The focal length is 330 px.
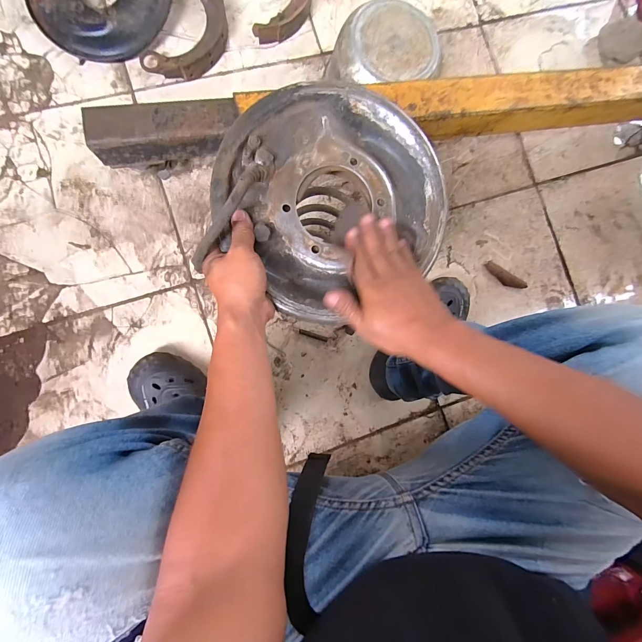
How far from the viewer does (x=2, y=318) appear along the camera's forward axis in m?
0.614

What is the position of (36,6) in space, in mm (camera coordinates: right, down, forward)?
(-528, -583, 619)

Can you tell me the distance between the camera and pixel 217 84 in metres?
0.689

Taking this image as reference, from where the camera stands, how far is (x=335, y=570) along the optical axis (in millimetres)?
307

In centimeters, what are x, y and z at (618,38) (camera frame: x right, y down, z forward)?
(69.4, -66.0, 77.8)

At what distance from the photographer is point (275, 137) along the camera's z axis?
0.376m

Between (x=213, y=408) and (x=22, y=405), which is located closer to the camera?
(x=213, y=408)

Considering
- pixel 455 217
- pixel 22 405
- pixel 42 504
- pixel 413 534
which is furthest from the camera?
pixel 455 217

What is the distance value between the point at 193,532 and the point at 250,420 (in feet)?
0.273

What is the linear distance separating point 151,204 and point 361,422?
607 millimetres

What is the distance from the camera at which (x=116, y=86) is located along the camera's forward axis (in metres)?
0.659

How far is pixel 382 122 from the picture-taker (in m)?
0.393

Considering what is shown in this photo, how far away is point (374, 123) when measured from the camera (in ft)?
1.309

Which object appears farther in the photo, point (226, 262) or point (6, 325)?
point (6, 325)

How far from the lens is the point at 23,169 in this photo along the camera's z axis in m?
0.631

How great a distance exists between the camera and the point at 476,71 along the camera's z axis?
76.9 cm

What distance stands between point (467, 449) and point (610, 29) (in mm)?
1058

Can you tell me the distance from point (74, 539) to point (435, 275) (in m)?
0.697

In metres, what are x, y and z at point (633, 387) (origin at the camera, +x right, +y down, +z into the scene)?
(0.287, 0.061, 0.306)

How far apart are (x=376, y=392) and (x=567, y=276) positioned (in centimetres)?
53.6

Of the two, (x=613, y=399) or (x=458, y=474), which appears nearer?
(x=613, y=399)

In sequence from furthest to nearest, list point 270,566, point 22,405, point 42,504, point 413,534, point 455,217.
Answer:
point 455,217 > point 22,405 > point 413,534 > point 270,566 > point 42,504

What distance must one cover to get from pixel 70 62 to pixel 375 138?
65.1cm
